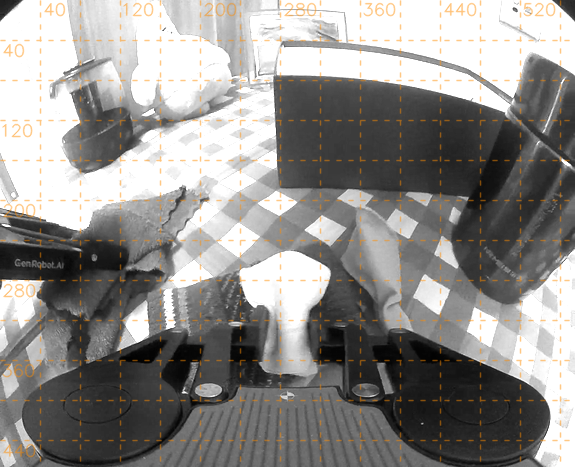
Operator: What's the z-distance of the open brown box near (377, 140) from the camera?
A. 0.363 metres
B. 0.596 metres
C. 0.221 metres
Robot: C
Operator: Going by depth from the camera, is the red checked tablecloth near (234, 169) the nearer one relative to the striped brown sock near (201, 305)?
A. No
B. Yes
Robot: A
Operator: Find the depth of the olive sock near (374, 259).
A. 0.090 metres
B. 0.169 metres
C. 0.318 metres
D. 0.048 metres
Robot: B
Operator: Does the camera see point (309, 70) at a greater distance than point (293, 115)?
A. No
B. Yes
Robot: B
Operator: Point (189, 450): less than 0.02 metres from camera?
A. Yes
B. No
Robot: B
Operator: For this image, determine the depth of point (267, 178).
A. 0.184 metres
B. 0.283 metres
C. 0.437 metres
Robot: B
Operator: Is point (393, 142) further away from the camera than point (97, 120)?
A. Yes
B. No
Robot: B
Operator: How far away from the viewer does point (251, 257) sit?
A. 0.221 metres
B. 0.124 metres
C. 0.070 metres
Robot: A
